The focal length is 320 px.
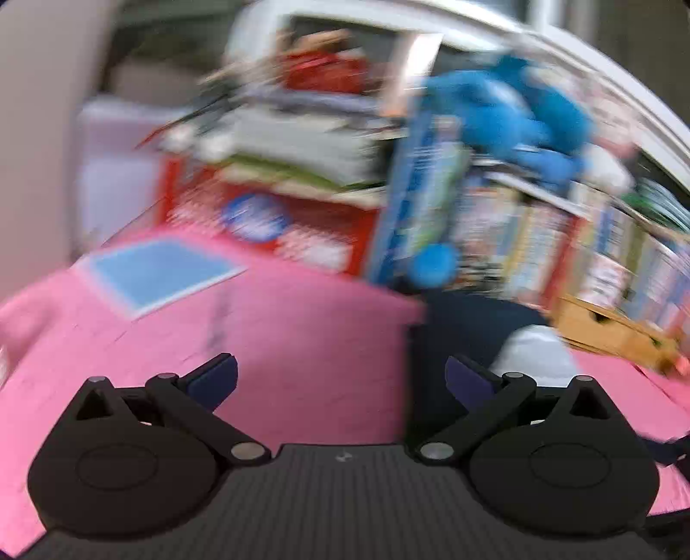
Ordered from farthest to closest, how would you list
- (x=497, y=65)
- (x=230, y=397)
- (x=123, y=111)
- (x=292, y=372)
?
(x=497, y=65) > (x=123, y=111) > (x=292, y=372) > (x=230, y=397)

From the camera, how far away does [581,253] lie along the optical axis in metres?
0.484

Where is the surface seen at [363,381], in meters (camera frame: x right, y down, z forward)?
(0.019, 0.095, 0.292)

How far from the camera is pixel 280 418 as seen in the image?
225mm

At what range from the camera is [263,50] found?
56.0cm

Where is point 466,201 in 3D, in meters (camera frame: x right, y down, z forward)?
(0.194, -0.123, 0.473)

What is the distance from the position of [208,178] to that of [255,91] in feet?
0.498

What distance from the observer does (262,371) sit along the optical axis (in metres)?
0.269

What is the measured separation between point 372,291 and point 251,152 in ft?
0.861

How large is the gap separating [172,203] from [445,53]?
568 mm

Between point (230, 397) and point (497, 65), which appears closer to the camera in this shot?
point (230, 397)

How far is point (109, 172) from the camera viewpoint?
0.340 m

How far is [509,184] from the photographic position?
451 mm

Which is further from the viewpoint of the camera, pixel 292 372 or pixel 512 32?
pixel 512 32

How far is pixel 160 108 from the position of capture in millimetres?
398

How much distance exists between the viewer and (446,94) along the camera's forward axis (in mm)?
421

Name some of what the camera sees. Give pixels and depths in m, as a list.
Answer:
- pen (220, 319): 0.320 m
- blue sheet (160, 272): 0.364 m
- red crate (302, 224): 0.470 m

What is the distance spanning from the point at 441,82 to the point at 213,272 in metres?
0.448
